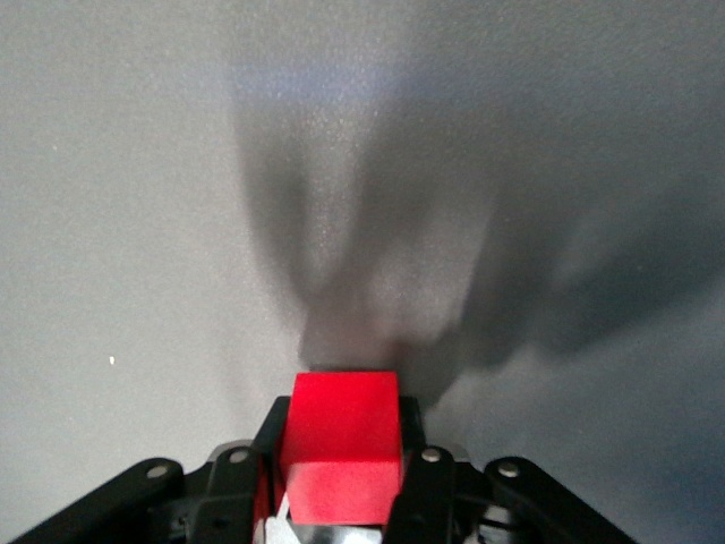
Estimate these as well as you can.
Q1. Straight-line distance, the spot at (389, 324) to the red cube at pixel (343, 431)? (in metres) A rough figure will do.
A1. 0.04 m

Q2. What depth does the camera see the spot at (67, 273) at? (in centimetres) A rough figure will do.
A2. 15 cm

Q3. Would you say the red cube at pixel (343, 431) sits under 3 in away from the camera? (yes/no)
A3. no

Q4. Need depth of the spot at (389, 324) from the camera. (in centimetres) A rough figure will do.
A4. 14 cm

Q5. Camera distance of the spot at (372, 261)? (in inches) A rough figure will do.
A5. 5 in

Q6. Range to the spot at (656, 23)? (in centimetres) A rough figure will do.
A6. 9 cm

